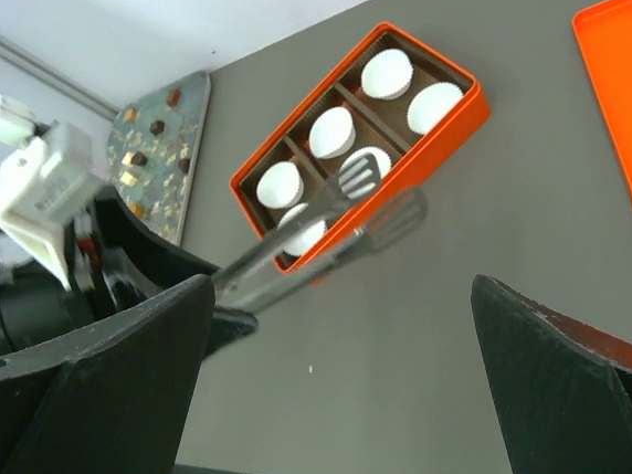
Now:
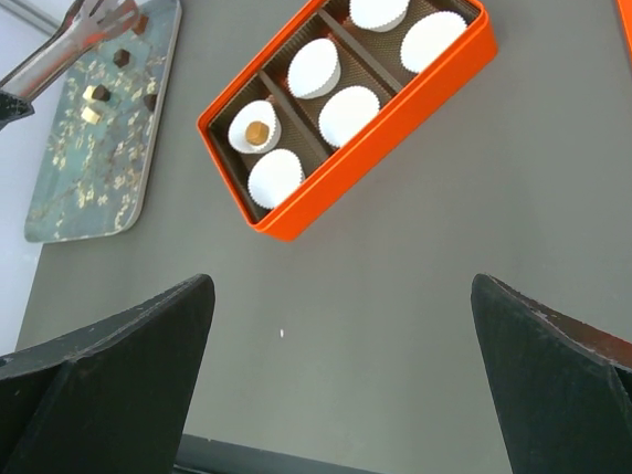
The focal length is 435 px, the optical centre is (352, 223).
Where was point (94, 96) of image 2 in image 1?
[132, 162]
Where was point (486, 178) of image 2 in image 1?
[487, 222]
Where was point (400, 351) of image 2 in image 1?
[419, 380]
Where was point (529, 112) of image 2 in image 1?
[521, 164]
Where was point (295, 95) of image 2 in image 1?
[316, 156]
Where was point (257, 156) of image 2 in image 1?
[284, 210]
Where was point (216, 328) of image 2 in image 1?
[248, 368]
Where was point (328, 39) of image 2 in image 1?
[343, 107]
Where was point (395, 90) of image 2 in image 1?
[404, 149]
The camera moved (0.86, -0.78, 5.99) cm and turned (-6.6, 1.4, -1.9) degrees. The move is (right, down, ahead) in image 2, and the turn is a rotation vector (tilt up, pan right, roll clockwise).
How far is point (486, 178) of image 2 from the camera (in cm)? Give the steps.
In image 1: (487, 222)
Lens distortion: small
Without the rotation = (487, 222) rotated by (6.6, -1.4, 1.9) degrees = (477, 176)
Parallax in x = 477 − 486 = -9 px, too small to triangulate
Depth by eye ≈ 41.5 cm
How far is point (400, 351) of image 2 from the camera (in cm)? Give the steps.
In image 1: (419, 380)
Lens distortion: small
Without the rotation = (419, 380) rotated by (6.6, -1.4, 1.9) degrees = (402, 327)
Parallax in y = 327 − 351 = -24 px
Pixels from centre = 327 − 223 = 104 px
Depth = (focal length × move down − pixels from centre × move ahead) / parallax = (435 × (-0.78) − 104 × 5.99) / (-24) = (-339.3 − 622.96) / (-24) = -962.26 / (-24) = 40.1 cm
